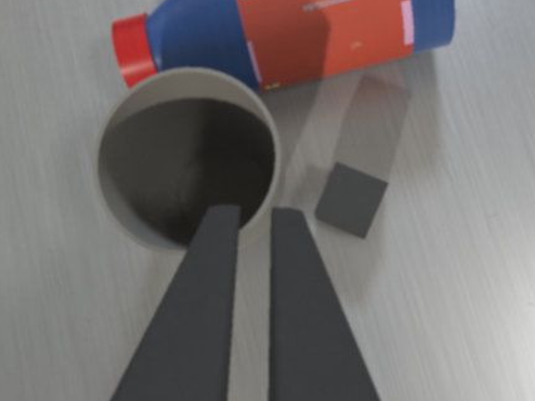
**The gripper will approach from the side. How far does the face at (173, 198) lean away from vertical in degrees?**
19 degrees

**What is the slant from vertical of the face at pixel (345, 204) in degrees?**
90 degrees

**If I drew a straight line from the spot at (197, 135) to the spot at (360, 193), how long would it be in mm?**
68mm

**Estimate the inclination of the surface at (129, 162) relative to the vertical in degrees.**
4 degrees

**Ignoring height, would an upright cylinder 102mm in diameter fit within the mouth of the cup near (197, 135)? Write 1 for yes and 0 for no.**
0

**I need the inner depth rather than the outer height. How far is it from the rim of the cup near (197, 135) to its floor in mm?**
71mm

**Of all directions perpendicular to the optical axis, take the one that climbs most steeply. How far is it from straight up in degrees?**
80 degrees

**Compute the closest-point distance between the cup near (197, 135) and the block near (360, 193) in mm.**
13mm

